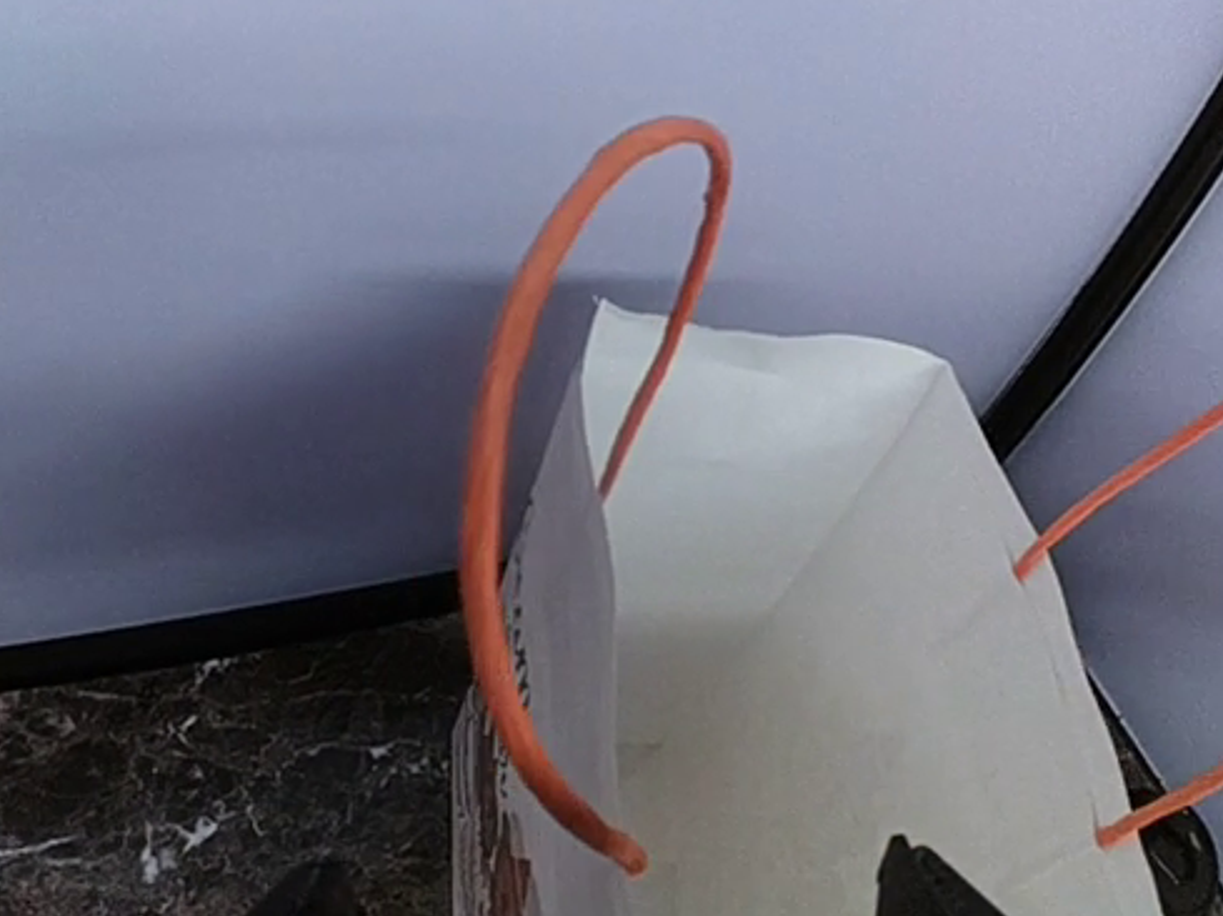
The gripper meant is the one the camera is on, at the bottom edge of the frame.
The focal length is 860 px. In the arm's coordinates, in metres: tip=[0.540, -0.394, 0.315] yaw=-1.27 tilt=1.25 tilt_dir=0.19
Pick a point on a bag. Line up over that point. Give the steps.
Bag: at (786, 656)
Going straight down, the gripper lands: below the picture
Error right in the picture ≈ 0.116 m
Error up in the picture ≈ 0.145 m
Picture right, in the arm's axes = (cos(yaw), sin(yaw)) = (cos(-1.27), sin(-1.27)) = (0.296, -0.955)
Picture up, in the arm's axes = (-sin(yaw), cos(yaw)) = (0.955, 0.296)
Move = error right × picture right + error up × picture up = 0.116 × (0.296, -0.955) + 0.145 × (0.955, 0.296) = (0.173, -0.068) m
Goal = tip + move = (0.540, -0.394) + (0.173, -0.068) = (0.713, -0.462) m
Distance to move = √(0.173² + (-0.068)²) = 0.186 m
Lined up before the move (within 0.02 m)? 0.186 ≥ 0.02, so no
